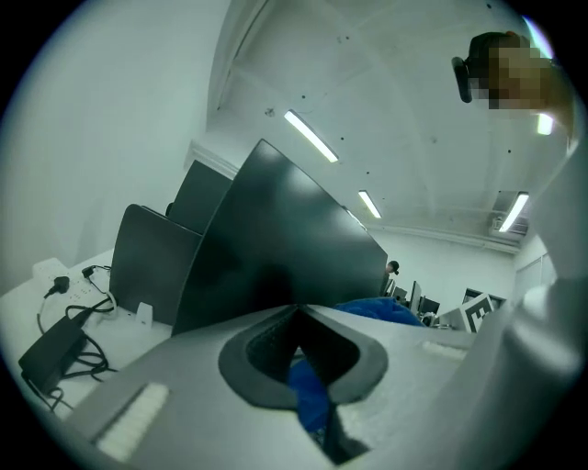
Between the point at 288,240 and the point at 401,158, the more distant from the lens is the point at 401,158.
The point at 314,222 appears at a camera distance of 0.25 m.
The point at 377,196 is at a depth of 3.40 m.
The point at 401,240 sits 3.31 m from the camera.
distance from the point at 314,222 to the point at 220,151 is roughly 3.19 m
